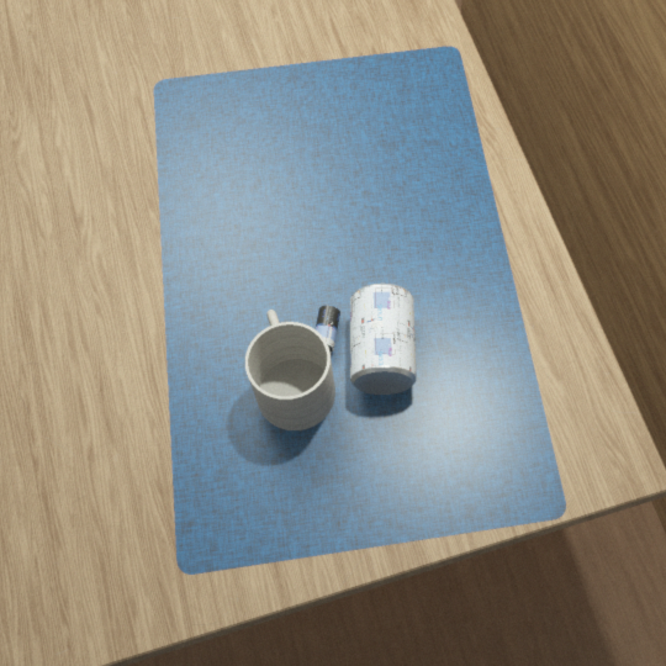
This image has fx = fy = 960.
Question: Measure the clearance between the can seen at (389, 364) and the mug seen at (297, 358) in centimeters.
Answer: About 2 cm

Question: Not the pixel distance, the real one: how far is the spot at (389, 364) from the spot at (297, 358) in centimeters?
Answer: About 13 cm

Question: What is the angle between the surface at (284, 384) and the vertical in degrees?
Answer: About 90 deg

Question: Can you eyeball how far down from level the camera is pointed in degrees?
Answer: About 63 deg

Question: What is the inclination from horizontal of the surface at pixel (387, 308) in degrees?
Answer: About 11 deg

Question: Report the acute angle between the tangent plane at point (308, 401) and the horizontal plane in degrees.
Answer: About 90 deg

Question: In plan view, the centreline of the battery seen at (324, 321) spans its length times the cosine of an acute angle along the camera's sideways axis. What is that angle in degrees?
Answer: About 80 deg

